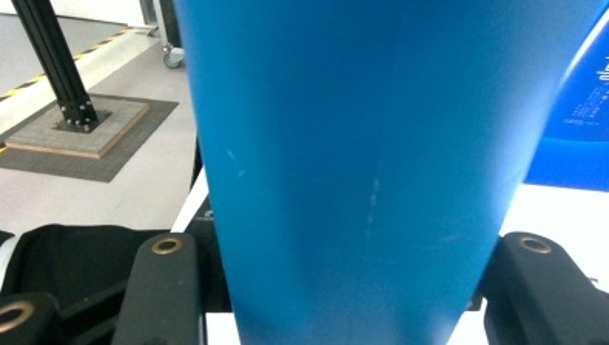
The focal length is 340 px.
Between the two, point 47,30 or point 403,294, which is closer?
point 403,294

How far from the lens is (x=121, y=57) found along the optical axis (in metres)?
2.001

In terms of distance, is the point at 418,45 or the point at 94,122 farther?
the point at 94,122

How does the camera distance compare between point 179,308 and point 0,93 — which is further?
point 0,93

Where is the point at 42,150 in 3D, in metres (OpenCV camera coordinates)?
(-1.047, -0.090, 1.314)

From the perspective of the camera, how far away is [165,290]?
6.1 cm

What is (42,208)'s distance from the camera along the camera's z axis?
109.9 centimetres

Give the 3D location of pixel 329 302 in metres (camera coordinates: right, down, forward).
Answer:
(0.005, 0.024, 0.063)

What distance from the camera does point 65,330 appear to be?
0.061 m

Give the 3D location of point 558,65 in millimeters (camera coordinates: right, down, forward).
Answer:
(33, -14, 43)

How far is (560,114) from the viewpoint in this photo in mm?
221

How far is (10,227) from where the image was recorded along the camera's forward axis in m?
1.040

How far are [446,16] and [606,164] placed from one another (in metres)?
0.292

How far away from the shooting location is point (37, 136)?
4.398 ft

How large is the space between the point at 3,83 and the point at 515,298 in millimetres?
2372

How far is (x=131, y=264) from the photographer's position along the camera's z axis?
306 mm

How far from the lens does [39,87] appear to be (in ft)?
5.311

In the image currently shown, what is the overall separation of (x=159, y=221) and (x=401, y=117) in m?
1.162

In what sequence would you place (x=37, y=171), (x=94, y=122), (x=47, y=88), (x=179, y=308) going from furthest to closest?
(x=47, y=88) > (x=94, y=122) > (x=37, y=171) > (x=179, y=308)

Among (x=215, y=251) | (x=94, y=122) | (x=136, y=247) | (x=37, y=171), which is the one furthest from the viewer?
(x=94, y=122)

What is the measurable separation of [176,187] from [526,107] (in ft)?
4.135

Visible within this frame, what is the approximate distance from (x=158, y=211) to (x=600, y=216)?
112.5 centimetres

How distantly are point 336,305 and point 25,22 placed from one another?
1569 mm
